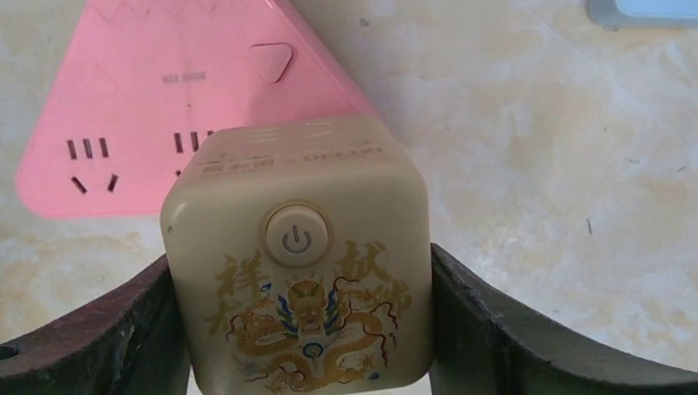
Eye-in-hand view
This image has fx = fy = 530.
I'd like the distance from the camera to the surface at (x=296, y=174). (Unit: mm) 105 millimeters.
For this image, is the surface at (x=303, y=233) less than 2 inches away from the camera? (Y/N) N.
